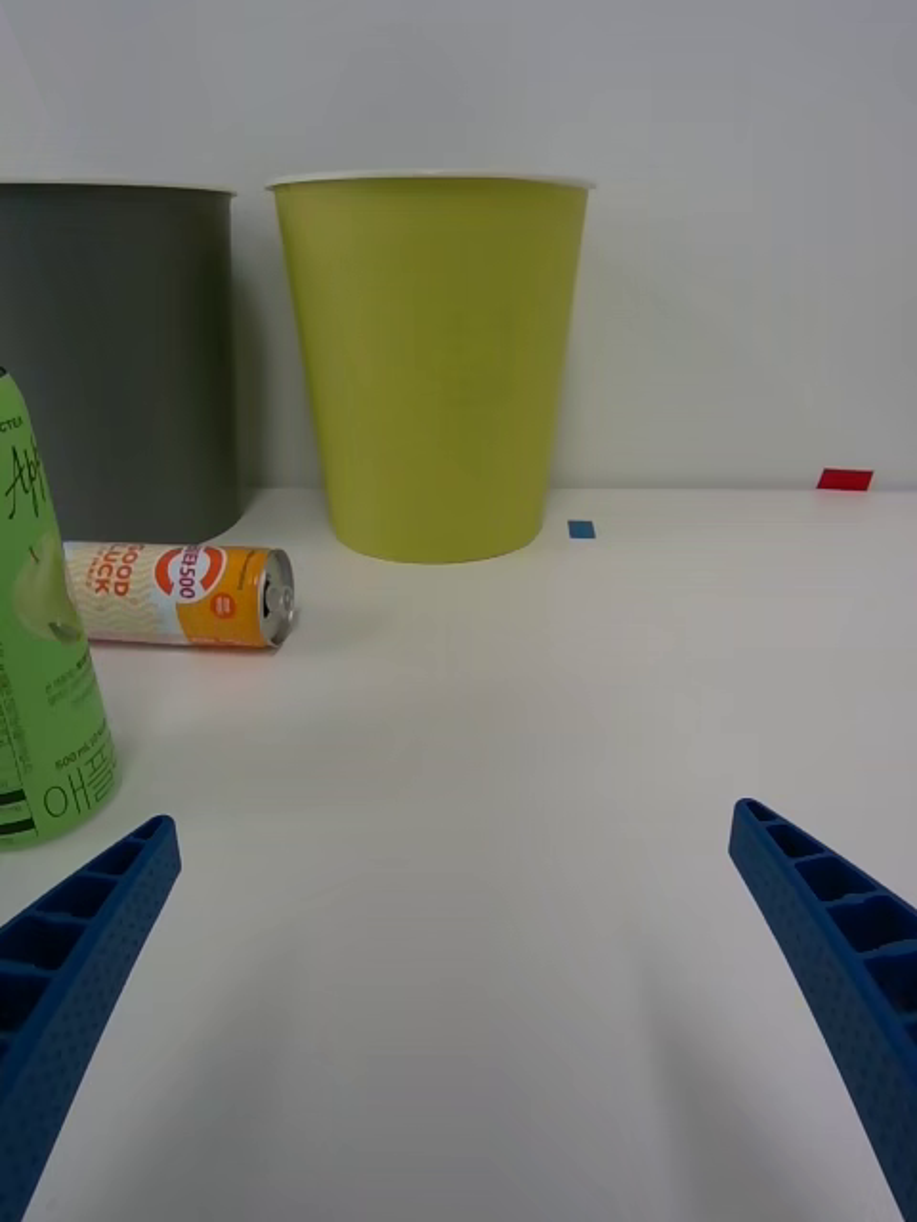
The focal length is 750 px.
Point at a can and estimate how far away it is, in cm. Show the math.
Pixel: (113, 592)
Opposite edges: (176, 644), (181, 545)
Size in pixels = √((181 - 176)² + (644 - 545)²) = 99 px
Physical size ≈ 5.2 cm
Depth = focal length · physical size / size in pixels = 750 · 5.2 / 99 = 39.4 cm
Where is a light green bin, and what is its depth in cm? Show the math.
Pixel: (434, 350)
Opposite edges: (430, 174), (430, 562)
Size in pixels = 562 - 174 = 388 px
Physical size ≈ 22.8 cm
Depth = focal length · physical size / size in pixels = 750 · 22.8 / 388 = 44.1 cm
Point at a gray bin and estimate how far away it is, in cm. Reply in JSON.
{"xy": [119, 333], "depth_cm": 45.4}
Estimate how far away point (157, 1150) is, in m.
0.18
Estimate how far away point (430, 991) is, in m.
0.22
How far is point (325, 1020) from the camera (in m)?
0.21
